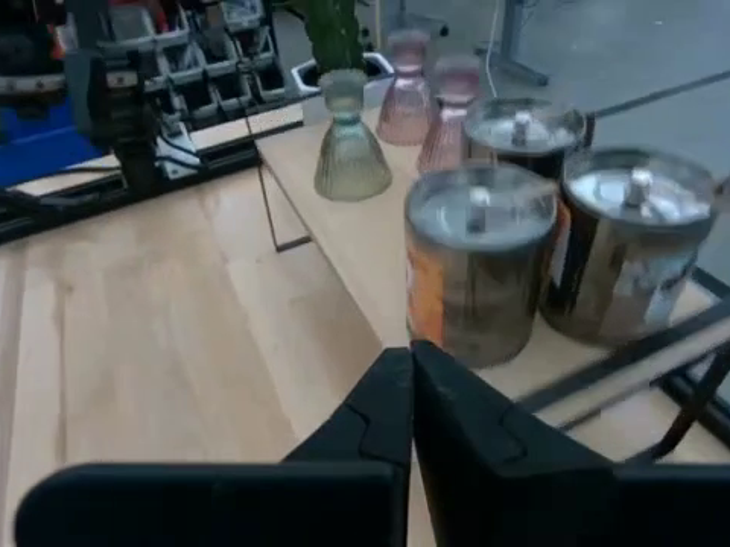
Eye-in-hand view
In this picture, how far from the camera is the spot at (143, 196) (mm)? 731mm
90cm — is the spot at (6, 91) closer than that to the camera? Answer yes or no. Yes
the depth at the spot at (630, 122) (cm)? 247.9cm
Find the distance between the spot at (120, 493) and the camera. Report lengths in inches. 1.4in
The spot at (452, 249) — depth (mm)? 228mm
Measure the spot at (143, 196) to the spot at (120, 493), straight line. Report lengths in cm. 77.4cm
